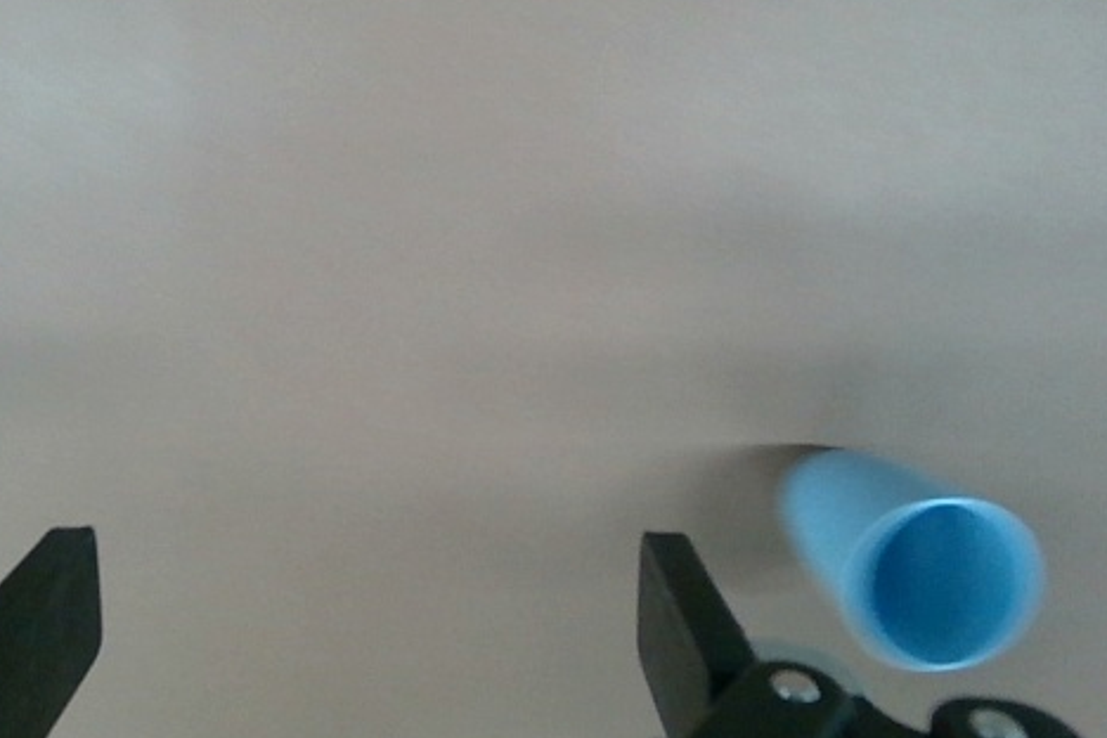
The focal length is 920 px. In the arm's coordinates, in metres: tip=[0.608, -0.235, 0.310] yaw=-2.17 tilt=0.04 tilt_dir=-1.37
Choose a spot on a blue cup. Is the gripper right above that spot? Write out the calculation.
Blue cup: pixel (930, 571)
Spot straight below the gripper: (391, 326)
Offset right in the picture ≈ 0.257 m
Offset up in the picture ≈ -0.119 m
Picture right, in the arm's axes = (cos(yaw), sin(yaw)) = (cos(-2.17), sin(-2.17)) = (-0.564, -0.826)
Picture up, in the arm's axes = (-sin(yaw), cos(yaw)) = (0.826, -0.564)
Move = offset right × picture right + offset up × picture up = 0.257 × (-0.564, -0.826) + (-0.119) × (0.826, -0.564) = (-0.243, -0.145) m
Goal = tip + move = (0.608, -0.235) + (-0.243, -0.145) = (0.365, -0.380) m
Length of the move = √((-0.243)² + (-0.145)²) = 0.283 m
Lined up (within 0.02 m)? 0.283 ≥ 0.02, so no
